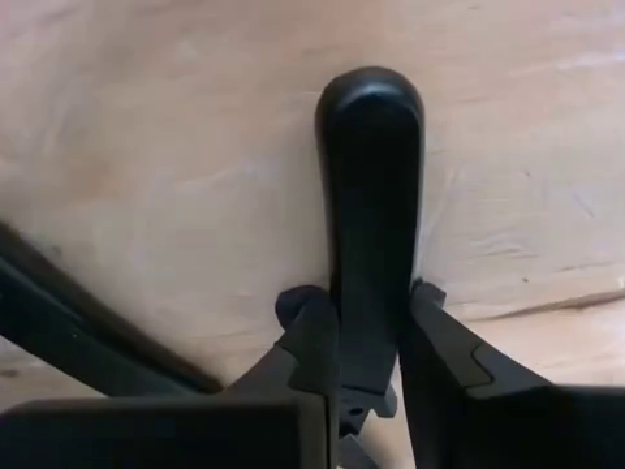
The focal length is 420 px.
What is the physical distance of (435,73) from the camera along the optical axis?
0.069 metres

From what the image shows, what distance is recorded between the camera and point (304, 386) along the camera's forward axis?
0.202 feet

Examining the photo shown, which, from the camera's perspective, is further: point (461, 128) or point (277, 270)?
point (277, 270)

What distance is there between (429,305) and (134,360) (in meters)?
0.076

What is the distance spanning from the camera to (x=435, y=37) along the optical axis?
0.065m

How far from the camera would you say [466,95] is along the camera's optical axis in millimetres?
71

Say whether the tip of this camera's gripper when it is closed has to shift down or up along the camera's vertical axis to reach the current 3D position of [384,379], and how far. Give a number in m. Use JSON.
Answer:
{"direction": "down", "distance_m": 0.022}

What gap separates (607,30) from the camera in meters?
0.066

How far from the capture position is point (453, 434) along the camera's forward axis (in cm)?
5.9

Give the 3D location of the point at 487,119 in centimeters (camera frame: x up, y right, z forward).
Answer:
(2.0, 3.1, 7.4)

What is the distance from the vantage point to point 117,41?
0.213 feet

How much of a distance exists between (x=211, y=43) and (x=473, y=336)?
0.218 feet

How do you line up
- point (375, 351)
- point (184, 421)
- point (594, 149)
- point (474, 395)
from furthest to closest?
point (375, 351)
point (594, 149)
point (474, 395)
point (184, 421)

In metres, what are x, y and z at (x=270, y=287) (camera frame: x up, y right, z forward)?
(-0.012, -0.010, 0.100)

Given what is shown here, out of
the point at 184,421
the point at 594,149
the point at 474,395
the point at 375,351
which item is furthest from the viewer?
the point at 375,351

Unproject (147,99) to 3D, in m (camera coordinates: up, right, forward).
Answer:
(0.022, -0.027, 0.071)

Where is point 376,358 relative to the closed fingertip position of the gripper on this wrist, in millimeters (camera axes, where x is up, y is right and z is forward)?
(-14, 2, 2)

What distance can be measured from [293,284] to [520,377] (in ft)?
0.173

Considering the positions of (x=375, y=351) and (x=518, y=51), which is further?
(x=375, y=351)

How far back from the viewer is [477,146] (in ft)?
0.254

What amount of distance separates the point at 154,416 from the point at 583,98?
8.1 centimetres

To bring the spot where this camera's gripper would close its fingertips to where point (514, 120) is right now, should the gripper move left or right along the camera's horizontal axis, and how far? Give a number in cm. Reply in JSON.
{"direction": "right", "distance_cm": 2.1}

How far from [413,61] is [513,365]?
0.051 meters

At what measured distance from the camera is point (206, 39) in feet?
0.213

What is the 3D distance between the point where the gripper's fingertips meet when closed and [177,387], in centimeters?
5.9
